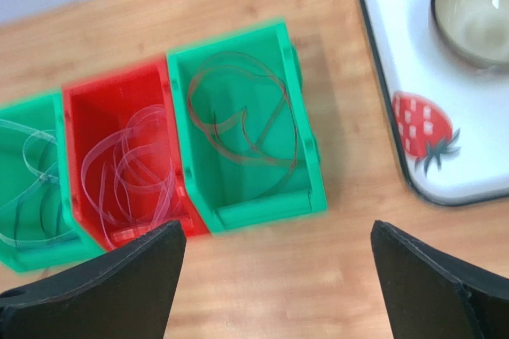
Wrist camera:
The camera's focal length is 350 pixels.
### The white strawberry-printed tray at (489, 144) — how far ahead of the fingertips along the approach axis?
Ignoring sideways offset, the white strawberry-printed tray at (489, 144) is ahead of the fingertips along the gripper's axis by 0.168 meters.

### Should the TCP slide left or right to align with the white strawberry-printed tray at (489, 144)?
Horizontally, the white strawberry-printed tray at (489, 144) is offset from the gripper to the right.

### Identify whether the red plastic bin at (104, 99) is left or right of the gripper in the image.
In this image, the red plastic bin at (104, 99) sits on the gripper's left.

### What's the approach distance from the fingertips to the red plastic bin at (104, 99)?
For the fingertips to be even with the red plastic bin at (104, 99), the arm must advance 0.238 meters.

